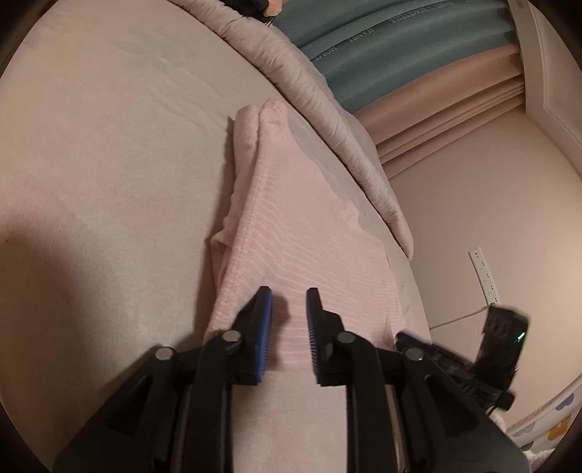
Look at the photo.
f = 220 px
> Find the depth of the surface at column 308, row 74. Round it.
45cm
> What is the depth value of the surface at column 133, row 333? Round it.
6cm
> Which is the closer of the two, the surface at column 400, row 60 or the surface at column 162, row 210?
the surface at column 162, row 210
> Need depth of the surface at column 146, row 222 from the camera. Round it.
9cm
